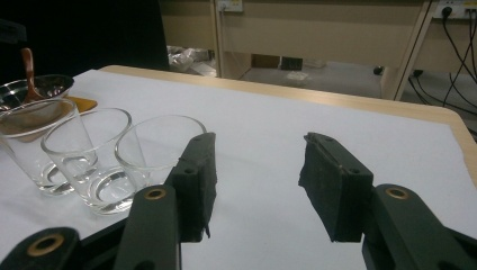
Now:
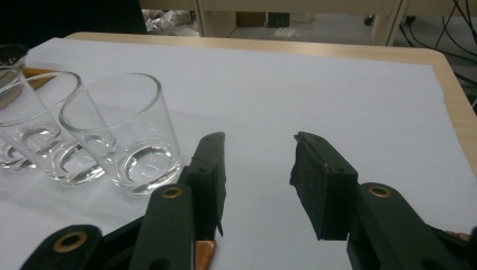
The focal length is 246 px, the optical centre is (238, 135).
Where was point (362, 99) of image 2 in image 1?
[383, 152]
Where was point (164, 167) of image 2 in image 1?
hidden
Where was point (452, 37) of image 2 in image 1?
[460, 93]
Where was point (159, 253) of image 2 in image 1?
on the gripper
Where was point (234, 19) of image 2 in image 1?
[250, 60]
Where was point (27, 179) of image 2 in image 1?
[62, 204]
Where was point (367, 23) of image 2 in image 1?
[376, 72]
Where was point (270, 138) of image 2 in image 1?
[295, 184]
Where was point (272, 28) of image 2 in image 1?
[285, 71]
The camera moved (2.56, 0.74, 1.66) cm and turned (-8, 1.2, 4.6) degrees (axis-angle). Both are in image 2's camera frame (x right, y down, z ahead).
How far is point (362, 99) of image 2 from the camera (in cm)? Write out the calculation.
In image 1: (383, 152)
Lens distortion: small
Without the rotation = (383, 152) rotated by (8, -1.2, -4.6) degrees = (376, 106)
Disparity in x = 376 − 362 = 14 px
Pixels from centre = 376 − 238 = 138 px
Depth = (focal length × move right − pixels from centre × move ahead) ÷ disparity = (246 × 2.56 − 138 × 1.66) ÷ 14 = (629.76 − 229.08) ÷ 14 = 400.68 ÷ 14 = 28.6 cm
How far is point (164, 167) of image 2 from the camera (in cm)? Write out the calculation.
In image 1: hidden, so can't triangulate
Estimated depth ≈ 20.8 cm
